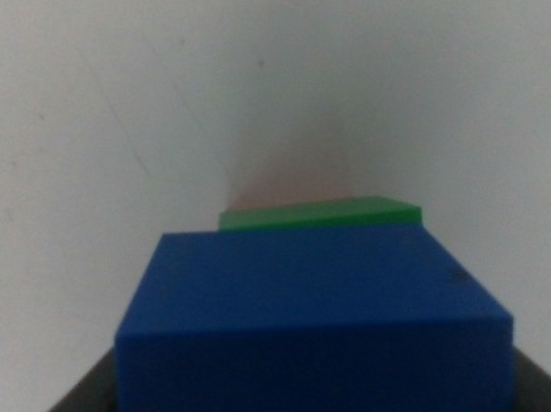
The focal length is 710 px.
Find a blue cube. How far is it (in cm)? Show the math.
Pixel: (315, 353)
Opposite edges: (117, 359), (512, 359)
Apparent span = 512 − 117 = 395 px
Actual span ≈ 5.6 cm
Distance from the camera = focal length × actual span ÷ apparent span = 710 × 5.6 ÷ 395 = 10.1 cm
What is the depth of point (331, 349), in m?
0.097
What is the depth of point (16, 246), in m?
0.260
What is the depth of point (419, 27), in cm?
26.5
